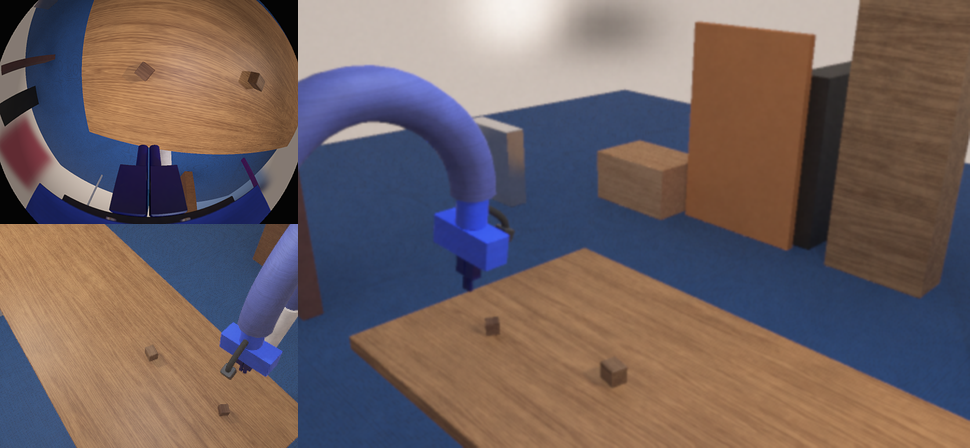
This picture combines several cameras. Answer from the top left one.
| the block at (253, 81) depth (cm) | 12.9 |
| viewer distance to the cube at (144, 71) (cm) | 16.4 |
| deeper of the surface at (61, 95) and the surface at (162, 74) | surface at (61, 95) |
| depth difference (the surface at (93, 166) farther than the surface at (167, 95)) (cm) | 171.1 |
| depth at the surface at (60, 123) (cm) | 145.9 |
